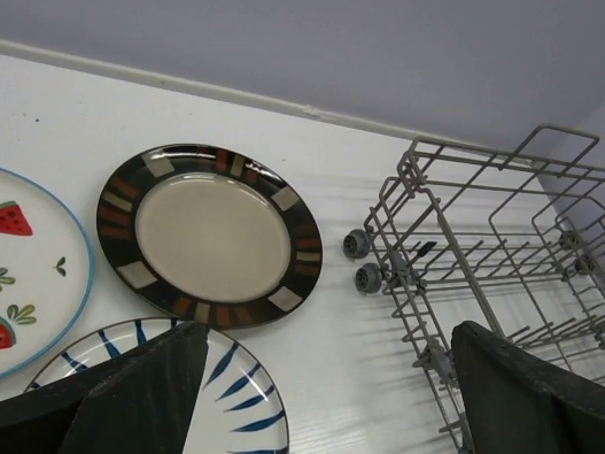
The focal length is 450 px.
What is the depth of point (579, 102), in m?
0.852
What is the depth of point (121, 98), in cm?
50.9
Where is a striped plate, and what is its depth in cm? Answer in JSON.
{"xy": [235, 422], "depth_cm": 37.8}
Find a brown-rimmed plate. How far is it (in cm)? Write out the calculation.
Position in the image: (211, 235)
Opposite edges: (105, 184), (313, 287)
Size in the image = √((313 − 105)² + (287 − 184)²) = 232 px
True size ≈ 22.0 cm
Distance = focal length × true size ÷ size in the image = 450 × 22.0 ÷ 232 = 42.7 cm
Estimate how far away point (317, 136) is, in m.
0.643
